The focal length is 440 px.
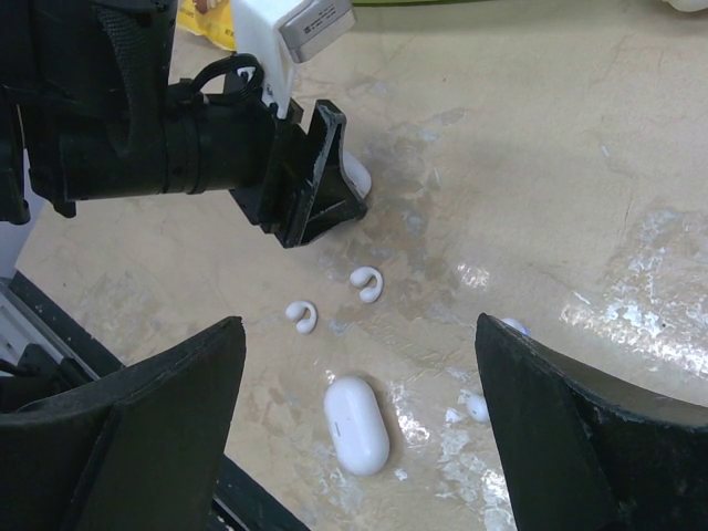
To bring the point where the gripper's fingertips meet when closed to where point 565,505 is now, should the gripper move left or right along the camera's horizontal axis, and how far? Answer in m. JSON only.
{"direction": "right", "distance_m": 0.041}

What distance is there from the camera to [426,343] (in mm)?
307

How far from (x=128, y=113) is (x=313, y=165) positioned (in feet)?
0.335

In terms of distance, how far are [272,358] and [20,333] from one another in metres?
0.422

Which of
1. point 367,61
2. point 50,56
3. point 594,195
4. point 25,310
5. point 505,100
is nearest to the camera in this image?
point 50,56

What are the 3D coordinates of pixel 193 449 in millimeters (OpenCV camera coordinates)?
(-40, 42, 102)

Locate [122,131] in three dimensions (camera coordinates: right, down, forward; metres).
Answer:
(-0.115, -0.067, 0.205)

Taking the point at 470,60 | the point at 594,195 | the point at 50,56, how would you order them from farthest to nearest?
the point at 470,60 → the point at 594,195 → the point at 50,56

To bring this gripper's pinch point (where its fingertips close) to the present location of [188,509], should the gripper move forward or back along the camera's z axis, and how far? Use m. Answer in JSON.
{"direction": "back", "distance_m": 0.050}

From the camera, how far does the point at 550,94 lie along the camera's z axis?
12.14 inches

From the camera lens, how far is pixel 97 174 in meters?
0.212

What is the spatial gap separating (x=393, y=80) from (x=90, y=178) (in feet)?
0.861

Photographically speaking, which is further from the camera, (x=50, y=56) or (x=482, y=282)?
(x=482, y=282)

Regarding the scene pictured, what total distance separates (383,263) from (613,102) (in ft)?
0.631

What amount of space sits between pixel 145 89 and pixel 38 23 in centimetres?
4.0

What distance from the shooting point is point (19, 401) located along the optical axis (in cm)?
42.9

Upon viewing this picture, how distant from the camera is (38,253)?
603 millimetres

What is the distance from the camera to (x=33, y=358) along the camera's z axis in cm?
51.6

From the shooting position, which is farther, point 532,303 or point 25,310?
point 25,310

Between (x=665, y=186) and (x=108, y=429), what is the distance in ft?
1.000

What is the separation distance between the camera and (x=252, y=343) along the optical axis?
0.381 meters

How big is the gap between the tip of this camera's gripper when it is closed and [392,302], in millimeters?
180

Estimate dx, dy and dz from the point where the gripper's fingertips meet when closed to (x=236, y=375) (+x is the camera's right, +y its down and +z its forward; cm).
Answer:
(-3.8, 1.5, -1.3)

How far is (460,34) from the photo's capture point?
35.7cm

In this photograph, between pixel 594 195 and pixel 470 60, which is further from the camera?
pixel 470 60

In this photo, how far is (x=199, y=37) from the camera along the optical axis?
542 millimetres

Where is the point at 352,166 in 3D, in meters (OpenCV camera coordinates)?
(-0.009, -0.086, 0.354)
